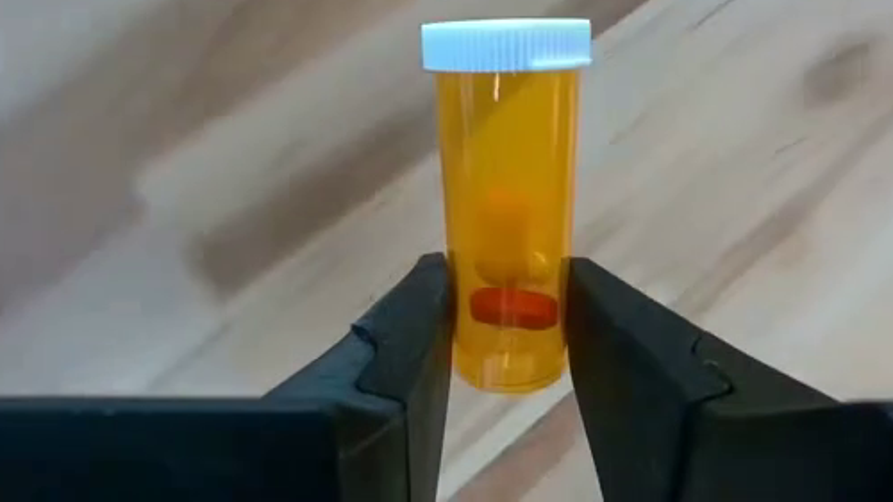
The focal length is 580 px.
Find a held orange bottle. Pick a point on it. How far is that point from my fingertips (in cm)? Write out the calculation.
Where the fingertips would meet: pixel (518, 286), depth ≈ 11.0 cm
Held orange bottle: pixel (508, 199), depth ≈ 9.3 cm
Forward = object depth − fingertip depth = 9.3 − 11.0 = -1.7 cm
Right of the fingertips ≈ -0.3 cm
Down from the fingertips ≈ -1.7 cm
Total distance = √(forward² + right² + down²) = √((-1.7)² + (-0.3)² + (-1.7)²) = 2.4 cm
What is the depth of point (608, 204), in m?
0.195
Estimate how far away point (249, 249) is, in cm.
17.0
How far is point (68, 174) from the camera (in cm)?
16.0
